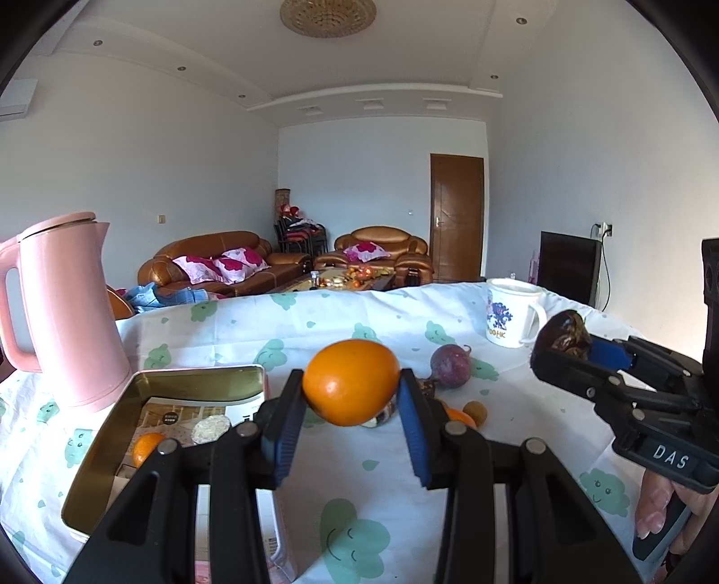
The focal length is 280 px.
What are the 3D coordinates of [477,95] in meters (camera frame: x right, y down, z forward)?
(1.703, -2.872, 2.606)

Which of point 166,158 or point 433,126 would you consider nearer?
point 166,158

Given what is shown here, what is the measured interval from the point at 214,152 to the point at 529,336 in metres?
3.783

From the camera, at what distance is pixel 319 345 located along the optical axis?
390 mm

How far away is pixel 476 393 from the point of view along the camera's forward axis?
280 millimetres

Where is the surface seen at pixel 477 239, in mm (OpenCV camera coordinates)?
(2029, -1089, 3991)

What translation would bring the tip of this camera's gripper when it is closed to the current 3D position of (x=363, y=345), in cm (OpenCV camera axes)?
(0.5, -2.0, -2.1)

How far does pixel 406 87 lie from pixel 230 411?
401.7 centimetres

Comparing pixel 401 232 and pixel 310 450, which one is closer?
pixel 310 450

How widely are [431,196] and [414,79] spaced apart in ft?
6.186

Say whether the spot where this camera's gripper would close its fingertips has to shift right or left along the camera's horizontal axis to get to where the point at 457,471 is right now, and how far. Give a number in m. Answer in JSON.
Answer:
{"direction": "right", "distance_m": 0.028}

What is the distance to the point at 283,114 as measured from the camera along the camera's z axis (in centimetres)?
351.7

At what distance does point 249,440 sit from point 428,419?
0.056 meters

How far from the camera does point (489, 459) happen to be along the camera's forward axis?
0.060m

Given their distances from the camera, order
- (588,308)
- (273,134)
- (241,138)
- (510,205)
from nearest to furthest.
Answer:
(588,308) < (510,205) < (241,138) < (273,134)

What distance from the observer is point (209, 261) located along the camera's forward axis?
2361 millimetres

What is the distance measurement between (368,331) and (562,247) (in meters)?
1.713

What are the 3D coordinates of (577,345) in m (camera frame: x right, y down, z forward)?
(0.124, 0.021, 0.112)

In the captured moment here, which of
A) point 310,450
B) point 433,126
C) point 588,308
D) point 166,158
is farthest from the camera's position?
point 433,126

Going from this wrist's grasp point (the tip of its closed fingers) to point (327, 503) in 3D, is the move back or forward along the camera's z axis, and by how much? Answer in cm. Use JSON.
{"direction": "forward", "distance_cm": 2.7}

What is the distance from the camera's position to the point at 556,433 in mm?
196

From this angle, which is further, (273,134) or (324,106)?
(273,134)

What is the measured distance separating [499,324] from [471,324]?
0.071m

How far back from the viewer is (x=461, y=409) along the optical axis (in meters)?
0.257

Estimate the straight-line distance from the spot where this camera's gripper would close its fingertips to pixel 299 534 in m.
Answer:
0.118

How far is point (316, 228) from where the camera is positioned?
164.77 inches

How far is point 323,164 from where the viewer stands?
13.586 feet
